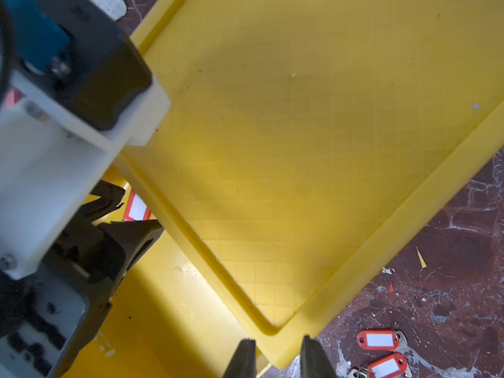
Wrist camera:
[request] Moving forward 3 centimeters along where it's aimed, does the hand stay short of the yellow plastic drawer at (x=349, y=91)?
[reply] Yes
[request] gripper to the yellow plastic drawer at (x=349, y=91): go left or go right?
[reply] Right
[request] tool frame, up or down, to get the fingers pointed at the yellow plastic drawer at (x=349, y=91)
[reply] Up
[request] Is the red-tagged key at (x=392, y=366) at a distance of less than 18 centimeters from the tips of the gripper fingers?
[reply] No
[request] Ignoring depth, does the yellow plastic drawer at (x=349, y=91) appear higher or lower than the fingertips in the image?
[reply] Higher
